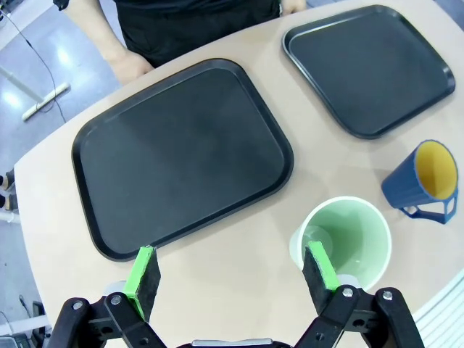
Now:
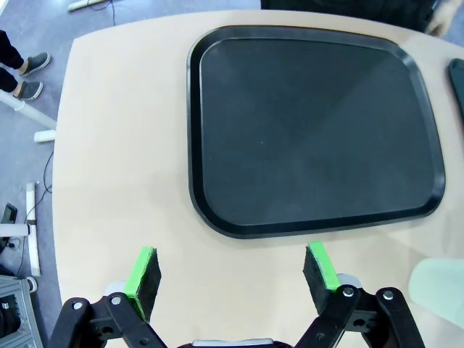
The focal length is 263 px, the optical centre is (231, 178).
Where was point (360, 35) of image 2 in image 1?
[182, 72]
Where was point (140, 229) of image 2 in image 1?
[78, 275]
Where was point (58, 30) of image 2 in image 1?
[21, 140]
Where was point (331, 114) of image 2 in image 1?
[167, 150]
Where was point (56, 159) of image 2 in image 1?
[26, 248]
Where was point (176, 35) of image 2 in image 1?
[65, 141]
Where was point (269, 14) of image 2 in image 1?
[115, 95]
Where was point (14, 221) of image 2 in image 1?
[43, 314]
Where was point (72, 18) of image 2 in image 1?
[29, 125]
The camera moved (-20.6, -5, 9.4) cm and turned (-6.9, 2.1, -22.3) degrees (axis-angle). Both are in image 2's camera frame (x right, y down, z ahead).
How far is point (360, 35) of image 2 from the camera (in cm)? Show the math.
Match in image 1: (182, 72)
Lens distortion: too large to triangulate
Estimated depth ~ 31.5 cm
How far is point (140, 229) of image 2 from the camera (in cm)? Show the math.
Match in image 1: (78, 275)
Lens distortion: too large to triangulate
Estimated depth ~ 28.0 cm
